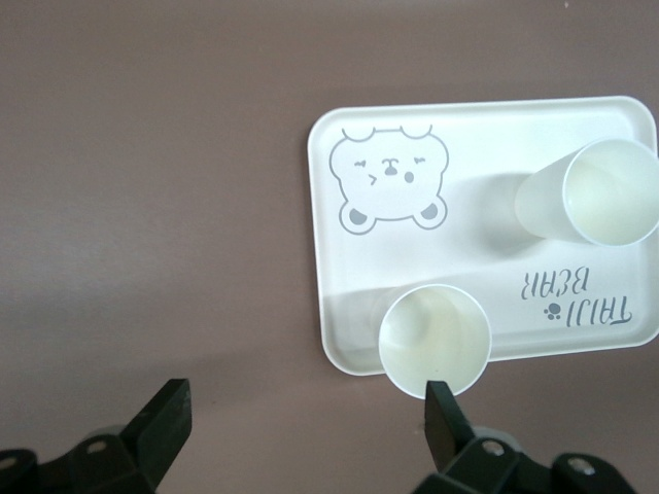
Does the cup at pixel (436, 334) lie closer than 9 centimetres to the tips of the claw?
1) No
2) Yes
=> 1)
Does the tray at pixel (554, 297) lie left or right of the jaws?
1) left
2) right
=> 2)
Can you tell how far the tray is from the camera?
1) 19 centimetres
2) 35 centimetres
=> 2)
